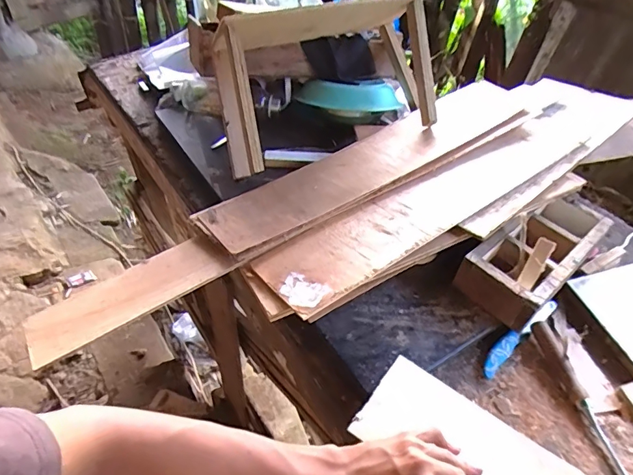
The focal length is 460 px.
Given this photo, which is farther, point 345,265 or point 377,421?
point 345,265

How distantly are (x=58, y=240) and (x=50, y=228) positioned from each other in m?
0.096

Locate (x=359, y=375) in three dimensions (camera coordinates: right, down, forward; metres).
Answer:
(0.051, 0.164, 0.545)

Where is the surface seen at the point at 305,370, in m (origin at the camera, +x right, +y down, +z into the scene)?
(-0.015, 0.179, 0.615)

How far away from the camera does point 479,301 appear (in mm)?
618

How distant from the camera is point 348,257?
0.605 m

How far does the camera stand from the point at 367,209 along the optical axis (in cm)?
68.4

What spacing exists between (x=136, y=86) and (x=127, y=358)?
2.790 ft

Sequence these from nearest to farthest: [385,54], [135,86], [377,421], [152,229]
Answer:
[377,421] → [385,54] → [135,86] → [152,229]

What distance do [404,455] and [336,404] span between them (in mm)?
140

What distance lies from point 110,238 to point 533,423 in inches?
74.35

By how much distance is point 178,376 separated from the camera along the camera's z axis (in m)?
1.355

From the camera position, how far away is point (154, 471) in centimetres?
38.6

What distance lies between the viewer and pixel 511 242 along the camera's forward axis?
2.176ft

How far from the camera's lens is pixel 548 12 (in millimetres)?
2301

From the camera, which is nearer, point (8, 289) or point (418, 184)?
point (418, 184)

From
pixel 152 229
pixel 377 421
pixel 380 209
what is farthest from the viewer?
pixel 152 229

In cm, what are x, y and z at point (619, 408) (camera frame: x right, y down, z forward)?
(36.7, 20.7, 55.6)

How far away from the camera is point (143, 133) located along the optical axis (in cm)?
91.9

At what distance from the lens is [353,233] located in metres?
0.638

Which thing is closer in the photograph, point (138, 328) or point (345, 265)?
point (345, 265)

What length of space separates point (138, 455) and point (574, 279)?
619mm

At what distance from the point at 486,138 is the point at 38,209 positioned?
1.931 m
